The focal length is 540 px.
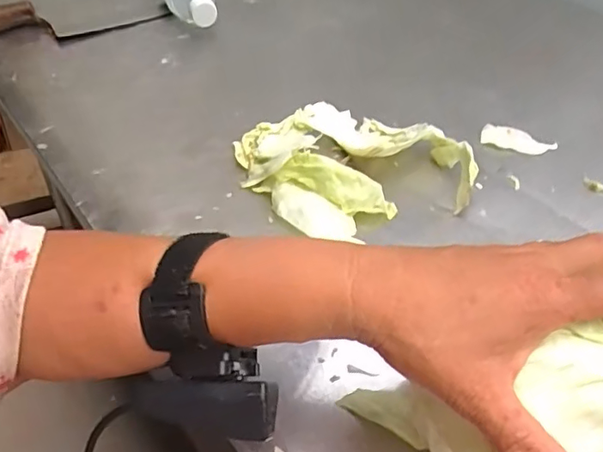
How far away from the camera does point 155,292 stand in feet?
0.87

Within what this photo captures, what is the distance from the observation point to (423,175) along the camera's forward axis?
547mm

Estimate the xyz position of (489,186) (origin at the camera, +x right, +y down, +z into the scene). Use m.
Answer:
(0.186, -0.039, 0.536)

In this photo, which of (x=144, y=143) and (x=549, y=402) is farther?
(x=144, y=143)

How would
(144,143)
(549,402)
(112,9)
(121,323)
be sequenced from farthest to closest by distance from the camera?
(112,9), (144,143), (121,323), (549,402)

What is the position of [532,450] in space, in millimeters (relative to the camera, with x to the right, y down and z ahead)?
(95, 92, 222)

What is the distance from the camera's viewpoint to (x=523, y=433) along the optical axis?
0.734 ft

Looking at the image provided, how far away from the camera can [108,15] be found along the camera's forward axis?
0.71 m

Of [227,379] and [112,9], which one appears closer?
[227,379]

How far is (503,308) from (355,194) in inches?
9.64

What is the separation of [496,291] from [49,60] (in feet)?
1.94

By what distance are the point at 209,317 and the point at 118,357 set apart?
57mm

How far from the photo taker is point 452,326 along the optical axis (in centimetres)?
23.4

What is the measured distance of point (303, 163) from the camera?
1.542ft

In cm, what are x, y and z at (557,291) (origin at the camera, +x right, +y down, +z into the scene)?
(11.3, 2.9, 23.8)

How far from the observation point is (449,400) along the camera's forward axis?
0.24m

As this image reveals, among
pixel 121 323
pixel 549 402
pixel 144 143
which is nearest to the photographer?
pixel 549 402

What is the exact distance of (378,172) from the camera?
1.782 ft

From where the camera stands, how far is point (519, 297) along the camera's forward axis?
0.773 ft

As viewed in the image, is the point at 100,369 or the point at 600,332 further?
the point at 100,369

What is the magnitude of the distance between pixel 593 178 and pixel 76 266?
0.50 metres

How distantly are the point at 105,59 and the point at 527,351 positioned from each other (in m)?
0.56

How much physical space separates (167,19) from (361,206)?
44.4 cm
